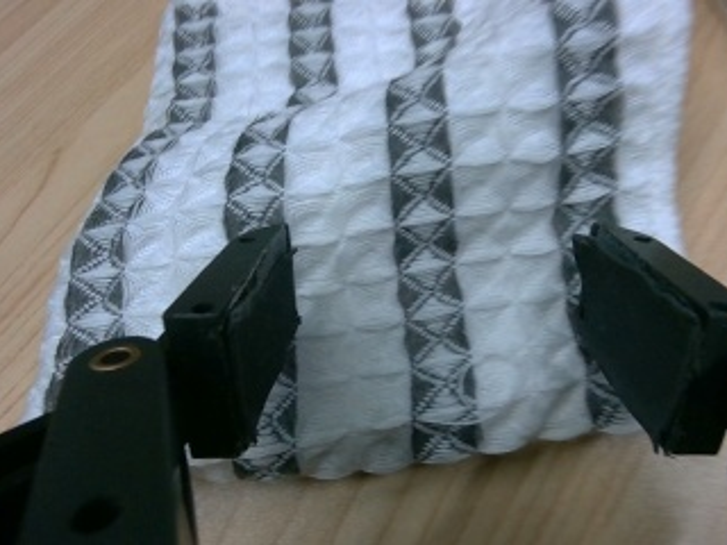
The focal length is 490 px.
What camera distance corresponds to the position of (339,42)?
0.492ft

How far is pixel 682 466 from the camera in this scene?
93mm

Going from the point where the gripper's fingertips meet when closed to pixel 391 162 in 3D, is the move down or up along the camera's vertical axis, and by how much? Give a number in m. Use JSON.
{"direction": "up", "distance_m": 0.025}

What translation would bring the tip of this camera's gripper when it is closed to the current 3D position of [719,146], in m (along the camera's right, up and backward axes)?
(0.069, 0.034, -0.005)

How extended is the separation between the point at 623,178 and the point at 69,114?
0.164 m

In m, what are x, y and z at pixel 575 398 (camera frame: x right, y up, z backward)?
(0.044, -0.026, -0.097)

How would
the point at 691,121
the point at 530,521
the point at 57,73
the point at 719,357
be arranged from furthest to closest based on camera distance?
1. the point at 57,73
2. the point at 691,121
3. the point at 530,521
4. the point at 719,357

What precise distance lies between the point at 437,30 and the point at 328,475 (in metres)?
0.122

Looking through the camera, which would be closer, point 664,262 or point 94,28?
point 664,262

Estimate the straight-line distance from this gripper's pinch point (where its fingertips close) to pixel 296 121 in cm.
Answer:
5.0

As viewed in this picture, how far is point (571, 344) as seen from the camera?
94 mm

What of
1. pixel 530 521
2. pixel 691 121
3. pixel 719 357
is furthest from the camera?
pixel 691 121

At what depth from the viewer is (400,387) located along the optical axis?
4.00 inches

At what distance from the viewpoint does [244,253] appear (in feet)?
0.284

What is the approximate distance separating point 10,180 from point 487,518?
0.164 metres

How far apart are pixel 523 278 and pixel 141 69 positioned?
0.139 m

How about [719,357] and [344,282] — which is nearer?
[719,357]

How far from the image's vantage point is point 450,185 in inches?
4.05

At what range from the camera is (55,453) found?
0.055 metres

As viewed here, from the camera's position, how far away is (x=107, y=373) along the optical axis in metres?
0.066

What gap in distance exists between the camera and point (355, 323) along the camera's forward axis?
105 mm

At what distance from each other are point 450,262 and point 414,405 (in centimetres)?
3.1

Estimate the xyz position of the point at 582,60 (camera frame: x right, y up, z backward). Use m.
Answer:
(0.046, 0.045, -0.099)

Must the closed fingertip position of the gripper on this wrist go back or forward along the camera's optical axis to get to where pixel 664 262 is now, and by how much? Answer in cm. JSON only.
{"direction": "back", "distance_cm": 3.4}

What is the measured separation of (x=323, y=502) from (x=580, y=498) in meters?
0.053

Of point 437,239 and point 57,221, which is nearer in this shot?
point 437,239

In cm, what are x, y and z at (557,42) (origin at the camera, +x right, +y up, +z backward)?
(4.1, 4.8, -9.9)
